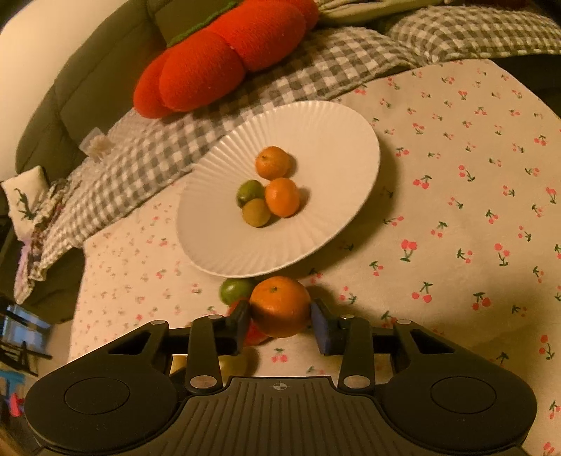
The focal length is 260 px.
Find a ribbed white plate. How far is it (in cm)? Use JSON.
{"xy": [333, 146], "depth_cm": 23.6}
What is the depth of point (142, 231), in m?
0.36
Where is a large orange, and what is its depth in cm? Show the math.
Position in the image: (279, 301)
Edge pixels: (280, 276), (280, 337)
Span in the image = 337 - 276 = 61 px
True span ~ 3.4 cm
Distance = focal length * true span / span in the image = 260 * 3.4 / 61 = 14.5 cm
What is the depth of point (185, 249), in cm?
22.8
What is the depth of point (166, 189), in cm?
37.8
